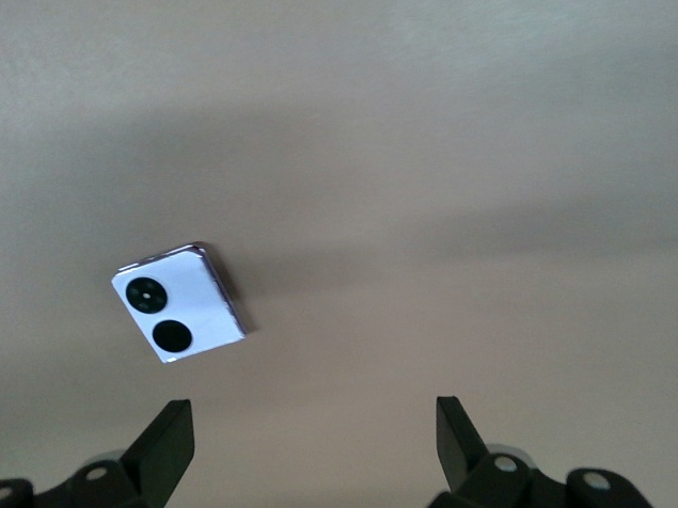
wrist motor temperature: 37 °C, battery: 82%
How far is the surface at (486,159) from me, looking through this camera in m? Tell me briefly.
About 0.286 m from the camera.
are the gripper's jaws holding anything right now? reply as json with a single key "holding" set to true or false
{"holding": false}
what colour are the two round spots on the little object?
black
Answer this for the image: the surface at (356,49) closer to the camera than the surface at (103,326)?
Yes.
am i right that the surface at (404,381) is further from camera than the phone at (178,302)
Yes.
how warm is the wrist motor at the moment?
the wrist motor is at 37 °C.
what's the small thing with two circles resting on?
it's lying on a plain beige-grey surface.
